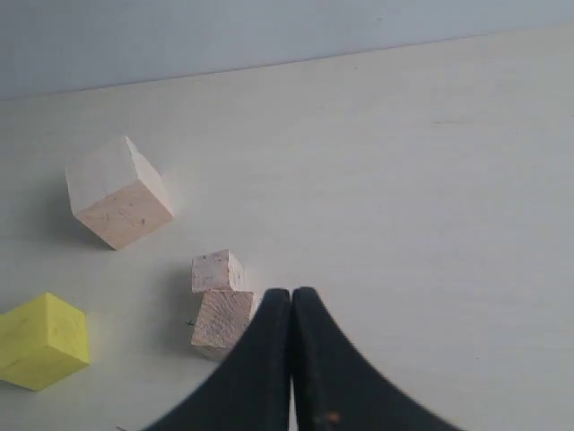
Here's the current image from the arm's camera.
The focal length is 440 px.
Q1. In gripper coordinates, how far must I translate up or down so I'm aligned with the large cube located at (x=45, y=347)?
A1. down: 194 mm

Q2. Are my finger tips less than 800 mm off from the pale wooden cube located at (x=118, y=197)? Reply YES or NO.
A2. YES

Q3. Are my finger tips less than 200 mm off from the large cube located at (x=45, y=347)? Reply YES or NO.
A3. NO

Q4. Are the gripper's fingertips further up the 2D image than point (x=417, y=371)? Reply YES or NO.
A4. YES

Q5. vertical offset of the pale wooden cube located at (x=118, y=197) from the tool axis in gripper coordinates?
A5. down: 90 mm

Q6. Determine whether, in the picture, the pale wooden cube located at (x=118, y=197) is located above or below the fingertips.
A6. above

